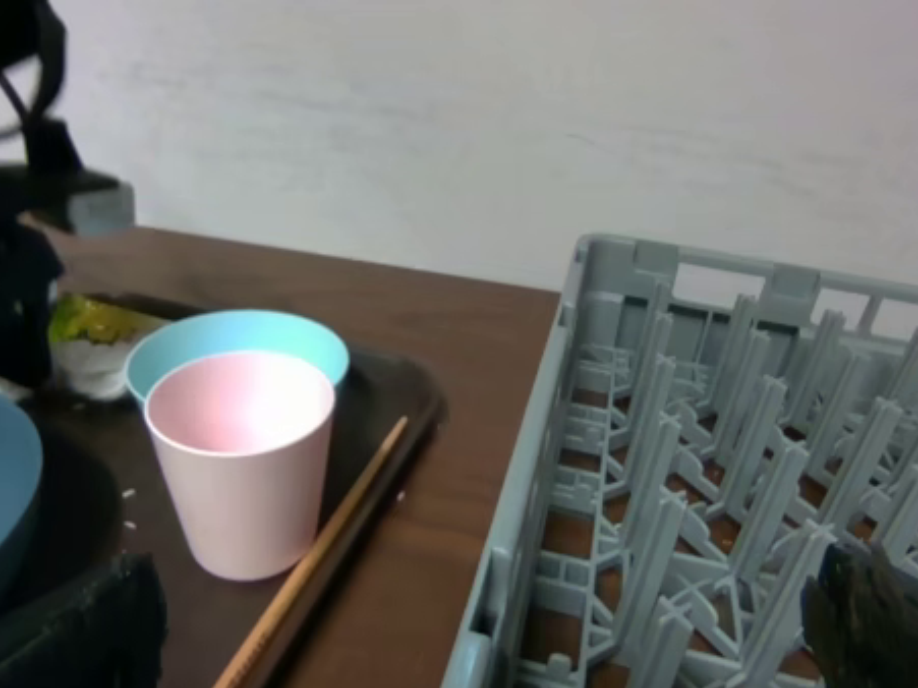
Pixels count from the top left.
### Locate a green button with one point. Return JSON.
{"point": null}

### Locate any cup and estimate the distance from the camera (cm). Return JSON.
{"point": [247, 459], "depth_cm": 24}

